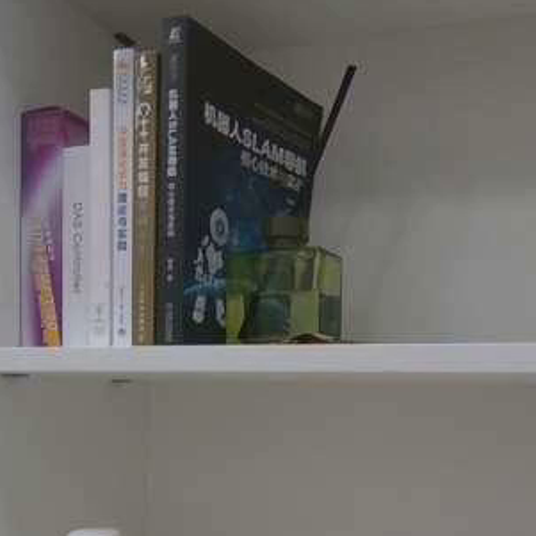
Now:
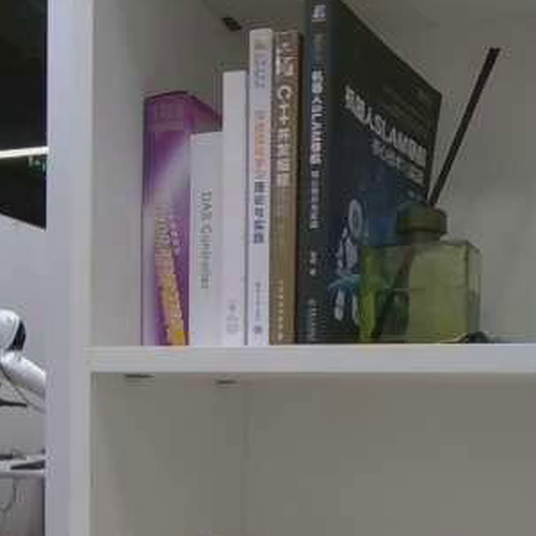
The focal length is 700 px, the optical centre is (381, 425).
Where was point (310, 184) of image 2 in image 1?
[167, 195]
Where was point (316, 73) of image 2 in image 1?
[172, 91]
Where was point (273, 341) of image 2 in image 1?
[136, 342]
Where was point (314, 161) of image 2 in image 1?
[171, 173]
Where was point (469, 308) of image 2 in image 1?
[322, 311]
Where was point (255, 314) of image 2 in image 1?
[119, 317]
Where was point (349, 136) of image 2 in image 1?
[208, 150]
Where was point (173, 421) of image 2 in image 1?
[59, 417]
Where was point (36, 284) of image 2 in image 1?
hidden
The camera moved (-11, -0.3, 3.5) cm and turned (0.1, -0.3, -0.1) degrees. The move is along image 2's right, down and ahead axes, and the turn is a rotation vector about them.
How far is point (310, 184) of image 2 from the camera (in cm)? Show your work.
In image 1: (167, 195)
Lens distortion: small
With the camera's turn undone = (167, 195) rotated by (-0.1, 0.3, 0.1) degrees = (172, 196)
Disparity in x = 172 - 310 = -138 px
Pixels from centre = 172 - 381 = -209 px
Depth = (focal length × move right - pixels from centre × move ahead) / disparity = (700 × (-11) - (-209) × 3.5) / (-138) = (-7700 - (-731.5)) / (-138) = -6968.5 / (-138) = 50.5 cm
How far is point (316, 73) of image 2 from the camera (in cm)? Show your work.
In image 1: (172, 91)
Lens distortion: small
With the camera's turn undone = (172, 91) rotated by (-0.1, 0.3, 0.1) degrees = (177, 93)
Disparity in x = 177 - 316 = -139 px
Pixels from centre = 177 - 381 = -204 px
Depth = (focal length × move right - pixels from centre × move ahead) / disparity = (700 × (-11) - (-204) × 3.5) / (-139) = (-7700 - (-714)) / (-139) = -6986 / (-139) = 50.3 cm
